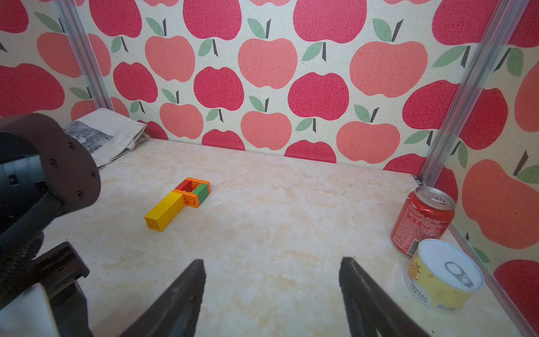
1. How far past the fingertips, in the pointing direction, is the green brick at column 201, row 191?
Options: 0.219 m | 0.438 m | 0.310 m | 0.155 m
0.310 m
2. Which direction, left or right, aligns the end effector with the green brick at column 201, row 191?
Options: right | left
left
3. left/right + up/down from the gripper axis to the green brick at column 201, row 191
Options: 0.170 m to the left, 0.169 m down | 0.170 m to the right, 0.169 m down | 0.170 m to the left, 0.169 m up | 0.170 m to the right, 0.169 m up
0.170 m to the left, 0.169 m down
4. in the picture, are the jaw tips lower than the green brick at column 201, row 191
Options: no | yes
yes
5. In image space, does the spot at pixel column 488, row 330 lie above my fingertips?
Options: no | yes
no
